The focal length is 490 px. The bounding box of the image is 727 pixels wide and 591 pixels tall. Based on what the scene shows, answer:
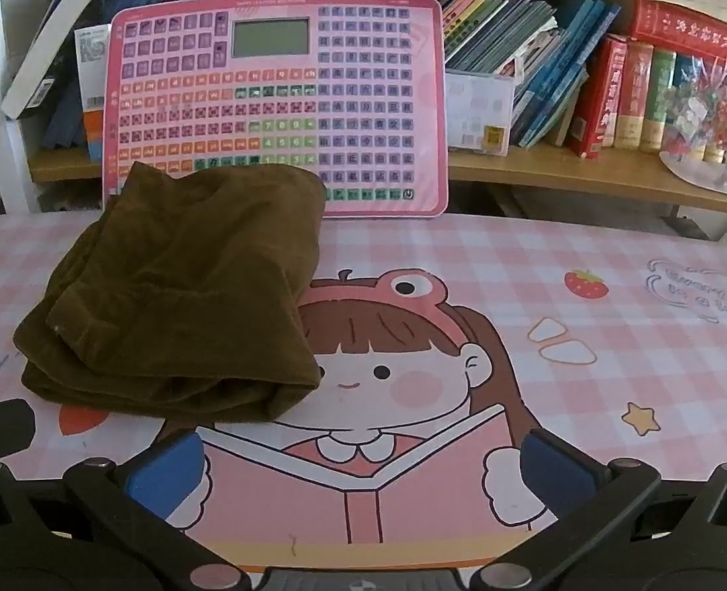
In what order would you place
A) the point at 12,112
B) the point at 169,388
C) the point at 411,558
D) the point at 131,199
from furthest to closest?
the point at 12,112 → the point at 131,199 → the point at 169,388 → the point at 411,558

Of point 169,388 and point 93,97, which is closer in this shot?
point 169,388

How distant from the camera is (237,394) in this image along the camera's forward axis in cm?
23.4

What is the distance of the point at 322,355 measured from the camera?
0.287m

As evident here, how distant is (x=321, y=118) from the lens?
1.342ft

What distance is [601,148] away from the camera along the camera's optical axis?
52.8 cm

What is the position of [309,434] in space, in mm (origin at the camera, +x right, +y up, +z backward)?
(-27, -69, -238)

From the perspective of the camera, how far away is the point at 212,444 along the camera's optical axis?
22.9 centimetres

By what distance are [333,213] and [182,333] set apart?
22.5 centimetres

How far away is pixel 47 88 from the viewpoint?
395mm

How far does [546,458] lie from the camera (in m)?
0.109

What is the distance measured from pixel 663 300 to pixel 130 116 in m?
0.482

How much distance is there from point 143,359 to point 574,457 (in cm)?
19.5

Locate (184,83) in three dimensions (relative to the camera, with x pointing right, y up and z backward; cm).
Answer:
(-15.8, 18.9, -39.1)

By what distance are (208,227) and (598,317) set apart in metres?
0.272

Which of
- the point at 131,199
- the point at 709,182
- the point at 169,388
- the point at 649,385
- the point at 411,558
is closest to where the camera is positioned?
the point at 411,558

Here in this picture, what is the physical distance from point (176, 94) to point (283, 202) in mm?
184

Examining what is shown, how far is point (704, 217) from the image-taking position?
0.678m

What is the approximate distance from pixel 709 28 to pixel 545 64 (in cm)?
23.0

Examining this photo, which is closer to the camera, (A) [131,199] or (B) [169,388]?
(B) [169,388]

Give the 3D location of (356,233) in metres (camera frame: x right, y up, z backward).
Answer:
(-0.006, 0.051, -0.407)

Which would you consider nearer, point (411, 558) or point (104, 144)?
point (411, 558)

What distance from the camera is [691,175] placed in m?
0.469
